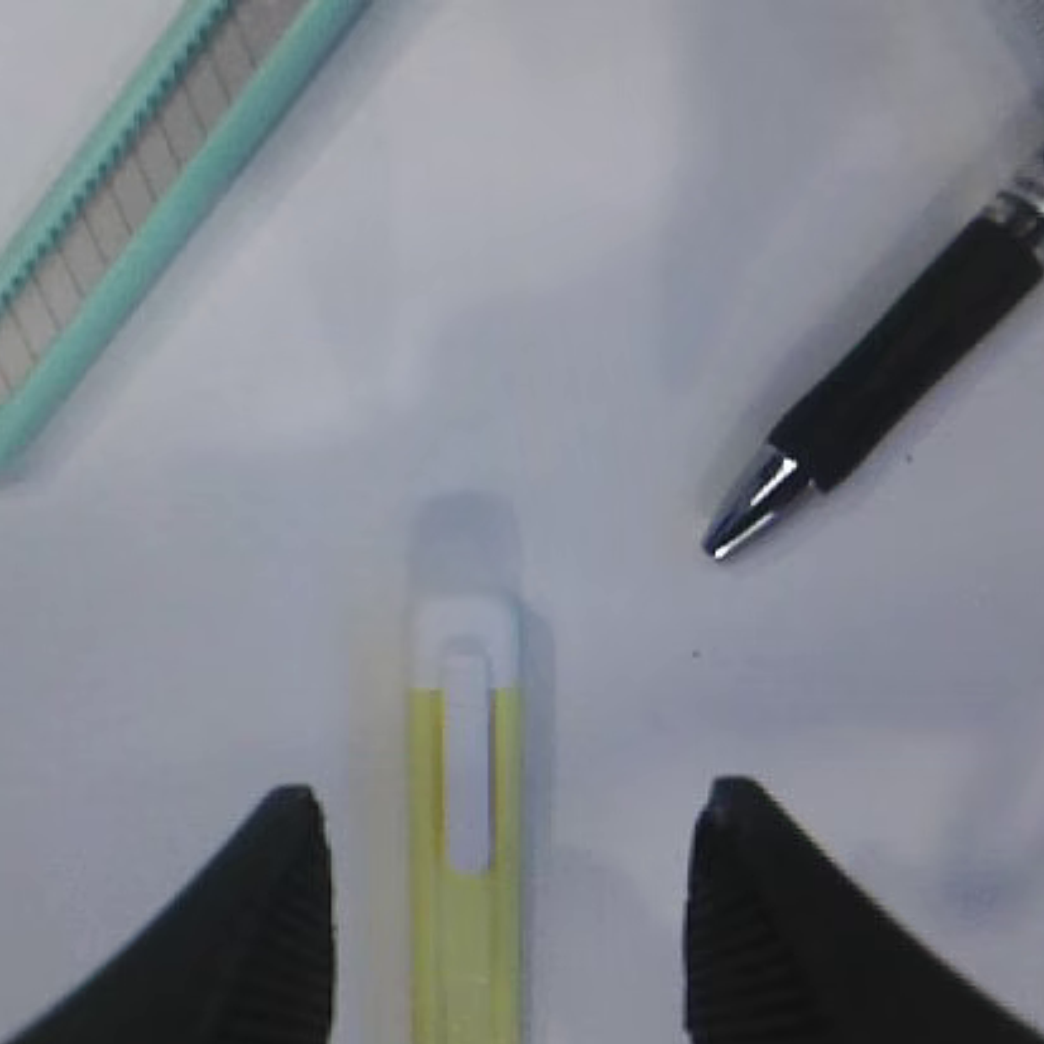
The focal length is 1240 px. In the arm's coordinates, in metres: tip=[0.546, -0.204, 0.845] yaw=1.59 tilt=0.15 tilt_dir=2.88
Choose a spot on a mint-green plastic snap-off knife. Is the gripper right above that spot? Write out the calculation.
Mint-green plastic snap-off knife: pixel (120, 216)
Where the gripper would land: (485, 670)
Gap right in the picture ≈ -0.043 m
Gap up in the picture ≈ 0.056 m
Picture right, in the arm's axes = (cos(yaw), sin(yaw)) = (cos(1.59), sin(1.59)) = (-0.019, 1.000)
Picture up, in the arm's axes = (-sin(yaw), cos(yaw)) = (-1.000, -0.019)
Move = gap right * picture right + gap up * picture up = -0.043 * (-0.019, 1.000) + 0.056 * (-1.000, -0.019) = (-0.055, -0.044) m
Target = tip + move = (0.546, -0.204) + (-0.055, -0.044) = (0.491, -0.248) m
Distance to move = sqrt((-0.055)^2 + (-0.044)^2) = 0.070 m
Lined up (within 0.02 m)? 0.070 >= 0.02, so no
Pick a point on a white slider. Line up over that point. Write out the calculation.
White slider: pixel (468, 784)
Where the gripper would land: (485, 670)
Gap right in the picture ≈ -0.002 m
Gap up in the picture ≈ -0.015 m
Picture right, in the arm's axes = (cos(yaw), sin(yaw)) = (cos(1.59), sin(1.59)) = (-0.019, 1.000)
Picture up, in the arm's axes = (-sin(yaw), cos(yaw)) = (-1.000, -0.019)
Move = gap right * picture right + gap up * picture up = -0.002 * (-0.019, 1.000) + (-0.015) * (-1.000, -0.019) = (0.015, -0.002) m
Target = tip + move = (0.546, -0.204) + (0.015, -0.002) = (0.561, -0.206) m
Distance to move = sqrt(0.015^2 + (-0.002)^2) = 0.015 m
Lined up to begin with (within 0.02 m)? 0.015 < 0.02, so yes
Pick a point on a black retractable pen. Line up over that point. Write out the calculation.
Black retractable pen: pixel (906, 367)
Where the gripper would land: (485, 670)
Gap right in the picture ≈ 0.055 m
Gap up in the picture ≈ 0.037 m
Picture right, in the arm's axes = (cos(yaw), sin(yaw)) = (cos(1.59), sin(1.59)) = (-0.019, 1.000)
Picture up, in the arm's axes = (-sin(yaw), cos(yaw)) = (-1.000, -0.019)
Move = gap right * picture right + gap up * picture up = 0.055 * (-0.019, 1.000) + 0.037 * (-1.000, -0.019) = (-0.038, 0.054) m
Target = tip + move = (0.546, -0.204) + (-0.038, 0.054) = (0.508, -0.150) m
Distance to move = sqrt((-0.038)^2 + 0.054^2) = 0.066 m
Lined up to begin with (within 0.02 m)? 0.066 >= 0.02, so no
